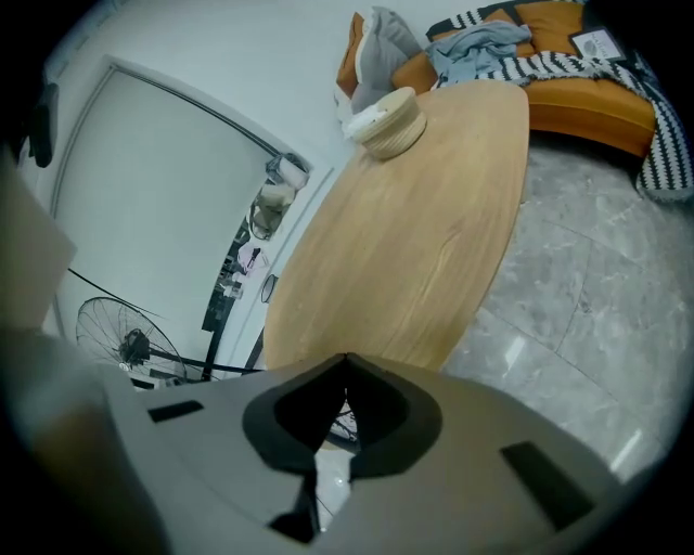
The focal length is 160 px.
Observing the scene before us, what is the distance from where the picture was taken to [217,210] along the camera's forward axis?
1017 mm

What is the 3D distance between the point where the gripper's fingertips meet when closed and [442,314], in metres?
0.11

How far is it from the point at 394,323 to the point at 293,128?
4.278 feet

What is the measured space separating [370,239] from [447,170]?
0.17 m

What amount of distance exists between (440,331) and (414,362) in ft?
0.14

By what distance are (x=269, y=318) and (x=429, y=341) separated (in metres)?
0.46

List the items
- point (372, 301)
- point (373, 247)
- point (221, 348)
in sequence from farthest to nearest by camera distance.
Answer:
1. point (221, 348)
2. point (373, 247)
3. point (372, 301)

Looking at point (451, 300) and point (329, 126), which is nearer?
point (451, 300)

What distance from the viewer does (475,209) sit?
15.7 cm

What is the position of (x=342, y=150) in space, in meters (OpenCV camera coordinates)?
(-0.034, -0.953, 1.080)

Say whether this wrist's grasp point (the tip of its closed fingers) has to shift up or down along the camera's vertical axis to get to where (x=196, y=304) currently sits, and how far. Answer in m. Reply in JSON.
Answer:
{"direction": "down", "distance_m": 0.216}

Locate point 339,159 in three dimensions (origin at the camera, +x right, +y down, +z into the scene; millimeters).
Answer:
(-51, -880, 1110)

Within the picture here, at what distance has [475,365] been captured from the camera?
0.38 metres

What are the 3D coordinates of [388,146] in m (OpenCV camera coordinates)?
(0.089, -0.270, 0.289)

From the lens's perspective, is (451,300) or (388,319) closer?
(451,300)

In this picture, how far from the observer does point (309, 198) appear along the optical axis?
113.5 cm

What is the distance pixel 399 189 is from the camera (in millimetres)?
265

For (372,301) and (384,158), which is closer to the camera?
(372,301)

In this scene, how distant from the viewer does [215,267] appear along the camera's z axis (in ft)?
3.80

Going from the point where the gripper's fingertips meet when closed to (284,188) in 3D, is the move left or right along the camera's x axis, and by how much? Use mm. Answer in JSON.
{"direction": "left", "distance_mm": 429}

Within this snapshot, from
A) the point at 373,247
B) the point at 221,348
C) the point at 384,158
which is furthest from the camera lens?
the point at 221,348

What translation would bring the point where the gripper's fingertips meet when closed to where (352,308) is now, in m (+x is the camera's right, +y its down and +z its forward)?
(0.016, -0.002, 0.135)

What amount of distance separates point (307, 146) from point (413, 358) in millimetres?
1310

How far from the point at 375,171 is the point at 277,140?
3.332ft

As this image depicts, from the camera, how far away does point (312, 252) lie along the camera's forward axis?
1.342 ft

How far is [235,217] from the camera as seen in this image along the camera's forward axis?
1117 mm

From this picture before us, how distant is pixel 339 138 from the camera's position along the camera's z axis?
1028mm
